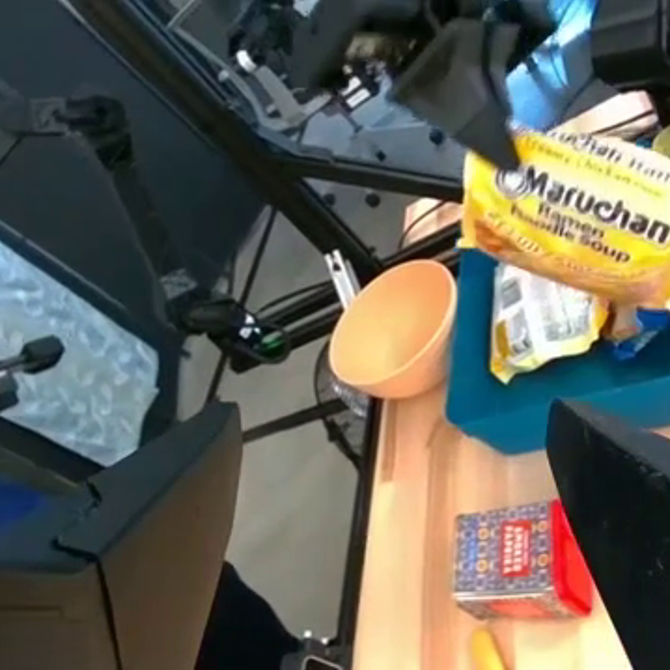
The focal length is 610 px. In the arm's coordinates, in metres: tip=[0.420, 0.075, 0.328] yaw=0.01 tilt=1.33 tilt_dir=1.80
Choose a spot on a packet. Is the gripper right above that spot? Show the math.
Packet: at (590, 219)
Going straight down, the gripper lands: right of the picture
Error right in the picture ≈ 0.039 m (measured in the arm's xy plane; from this camera angle, the point appears left of the landing spot)
Error up in the picture ≈ 0.205 m
Picture right, in the arm's axes = (cos(yaw), sin(yaw)) = (cos(0.01), sin(0.01)) = (1.000, 0.010)
Picture up, in the arm's axes = (-sin(yaw), cos(yaw)) = (-0.010, 1.000)
Move = error right × picture right + error up × picture up = 0.039 × (1.000, 0.010) + 0.205 × (-0.010, 1.000) = (0.037, 0.205) m
New position = tip + move = (0.420, 0.075) + (0.037, 0.205) = (0.457, 0.280) m
Length of the move = √(0.037² + 0.205²) = 0.208 m
Lined up (within 0.02 m)? 0.208 ≥ 0.02, so no
